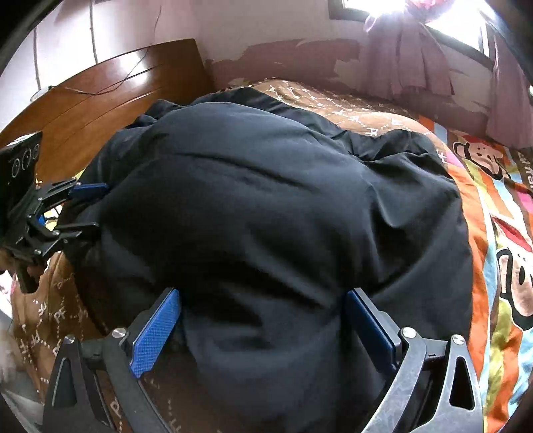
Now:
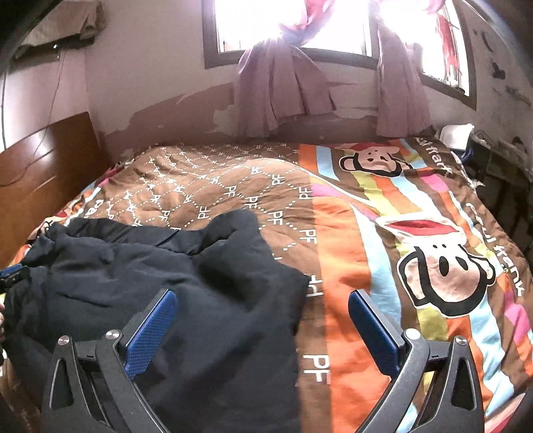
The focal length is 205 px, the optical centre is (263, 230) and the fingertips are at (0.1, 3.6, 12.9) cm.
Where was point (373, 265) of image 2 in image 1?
[489, 239]
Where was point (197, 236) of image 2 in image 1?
[370, 142]
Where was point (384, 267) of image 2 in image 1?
[493, 246]
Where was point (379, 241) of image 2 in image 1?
[491, 224]
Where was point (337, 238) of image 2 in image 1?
[467, 204]
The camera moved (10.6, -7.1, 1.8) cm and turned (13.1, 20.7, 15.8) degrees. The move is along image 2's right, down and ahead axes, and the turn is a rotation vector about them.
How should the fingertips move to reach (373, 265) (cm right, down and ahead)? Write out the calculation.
Same point in image 1: (489, 239)
Lens distortion: too large to triangulate
Estimated depth ≈ 25.4 cm
Right of the camera ≈ 15.4 cm
Down from the camera ≈ 4.8 cm
Offset = (right, down, depth) − fingertips = (15.4, 4.8, 25.4) − (0.1, 3.6, 12.9) = (15.3, 1.2, 12.5) cm
Between the fingers? no
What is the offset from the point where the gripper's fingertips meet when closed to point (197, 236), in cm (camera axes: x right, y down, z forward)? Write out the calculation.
Same point in image 1: (370, 142)
Lens distortion: too large to triangulate
Estimated depth ≈ 24.0 cm
Right of the camera ≈ -8.1 cm
Down from the camera ≈ 0.7 cm
Offset = (right, down, depth) − fingertips = (-8.1, 0.7, 24.0) − (0.1, 3.6, 12.9) = (-8.2, -2.9, 11.1) cm
Between the fingers? no
